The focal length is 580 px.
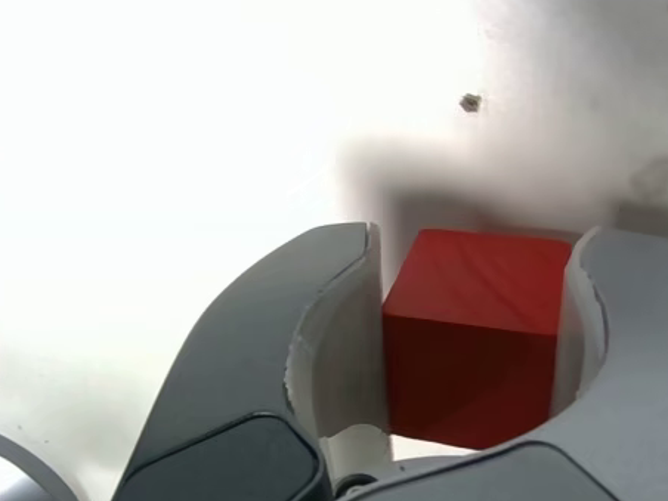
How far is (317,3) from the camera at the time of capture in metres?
0.152

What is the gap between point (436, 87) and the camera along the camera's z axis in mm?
152

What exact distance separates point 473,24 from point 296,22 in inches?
1.85

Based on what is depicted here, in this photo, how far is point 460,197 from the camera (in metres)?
0.165

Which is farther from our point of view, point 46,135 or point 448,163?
point 46,135

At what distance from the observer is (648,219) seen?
14.8cm

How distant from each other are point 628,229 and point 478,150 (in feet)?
0.151

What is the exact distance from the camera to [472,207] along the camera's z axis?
0.541ft

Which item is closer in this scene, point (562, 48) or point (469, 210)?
point (562, 48)

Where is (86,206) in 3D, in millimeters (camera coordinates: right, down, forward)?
(-91, -16, 221)

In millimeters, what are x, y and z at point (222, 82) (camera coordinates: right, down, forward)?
(-32, -49, 174)

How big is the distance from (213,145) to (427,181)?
2.72 inches

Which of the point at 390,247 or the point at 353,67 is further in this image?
the point at 390,247

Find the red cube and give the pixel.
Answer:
[481, 325]

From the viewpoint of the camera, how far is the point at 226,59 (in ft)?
0.558

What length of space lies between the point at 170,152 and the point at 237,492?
148mm

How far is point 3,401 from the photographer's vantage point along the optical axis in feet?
1.065

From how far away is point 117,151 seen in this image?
7.96 inches
